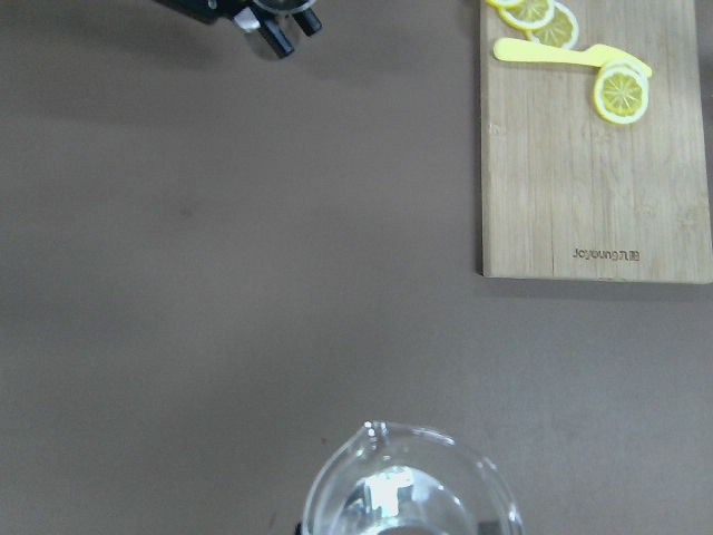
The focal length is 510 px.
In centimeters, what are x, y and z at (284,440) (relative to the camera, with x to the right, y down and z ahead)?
(-6.4, 15.2, 44.9)

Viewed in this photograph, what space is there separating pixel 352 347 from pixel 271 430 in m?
0.101

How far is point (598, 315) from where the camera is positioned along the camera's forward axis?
509 millimetres

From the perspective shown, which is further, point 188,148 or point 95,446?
point 188,148

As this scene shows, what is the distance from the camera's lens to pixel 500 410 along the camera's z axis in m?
0.482

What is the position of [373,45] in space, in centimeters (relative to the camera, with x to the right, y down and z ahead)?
(1.6, -21.8, 50.9)

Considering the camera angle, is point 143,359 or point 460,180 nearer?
point 143,359

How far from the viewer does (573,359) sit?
0.499m

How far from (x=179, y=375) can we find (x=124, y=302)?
0.258 ft

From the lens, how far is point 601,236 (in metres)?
0.501

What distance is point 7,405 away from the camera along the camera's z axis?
41.8 cm

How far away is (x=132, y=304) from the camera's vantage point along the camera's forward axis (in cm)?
44.3

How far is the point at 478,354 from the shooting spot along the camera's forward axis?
1.592 ft

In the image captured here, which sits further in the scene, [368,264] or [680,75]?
[680,75]

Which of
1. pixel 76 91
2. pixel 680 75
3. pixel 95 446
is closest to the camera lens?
pixel 95 446

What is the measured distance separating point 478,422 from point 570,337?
12.5 cm

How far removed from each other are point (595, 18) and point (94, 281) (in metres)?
0.550

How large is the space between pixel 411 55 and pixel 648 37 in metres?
0.255

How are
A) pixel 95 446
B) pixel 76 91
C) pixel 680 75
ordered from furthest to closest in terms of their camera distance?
pixel 680 75 → pixel 76 91 → pixel 95 446

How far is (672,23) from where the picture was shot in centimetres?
54.5

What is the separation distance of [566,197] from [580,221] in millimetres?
27

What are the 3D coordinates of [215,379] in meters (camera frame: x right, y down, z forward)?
(-0.123, 0.098, 0.446)

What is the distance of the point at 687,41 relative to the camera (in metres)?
0.545
